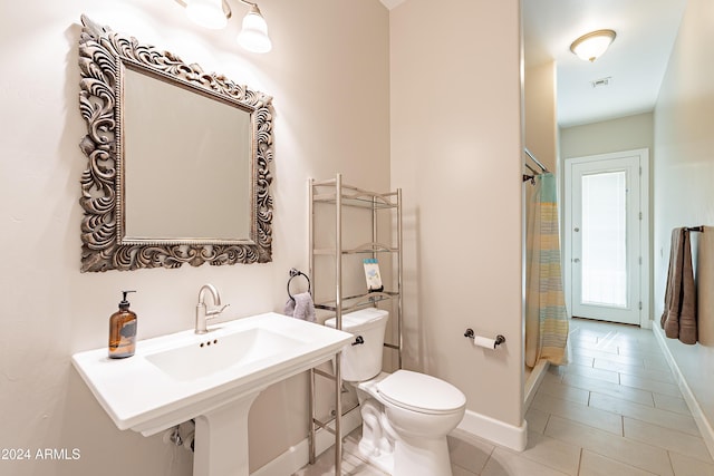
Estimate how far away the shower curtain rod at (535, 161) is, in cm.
243.8
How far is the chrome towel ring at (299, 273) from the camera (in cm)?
164.4
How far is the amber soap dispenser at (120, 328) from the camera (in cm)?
97.0
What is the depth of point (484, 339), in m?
1.831
